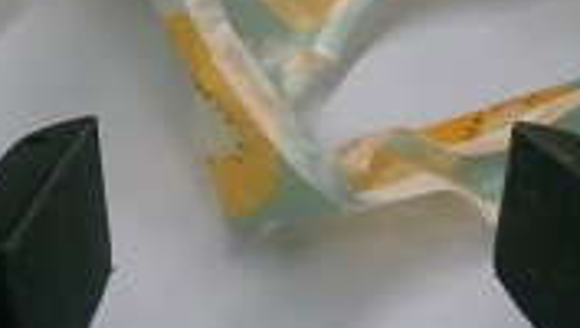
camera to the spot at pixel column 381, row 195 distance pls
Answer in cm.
The depth is 15.7 centimetres.
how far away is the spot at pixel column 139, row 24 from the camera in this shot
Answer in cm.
I'd estimate 20.8 centimetres.
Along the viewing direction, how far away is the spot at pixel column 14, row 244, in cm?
The depth is 7.2 centimetres.
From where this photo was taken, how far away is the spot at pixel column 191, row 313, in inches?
About 6.4 inches from the camera.
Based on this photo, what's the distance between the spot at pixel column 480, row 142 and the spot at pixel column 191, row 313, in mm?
I get 85 millimetres.
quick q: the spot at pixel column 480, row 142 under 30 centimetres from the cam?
yep
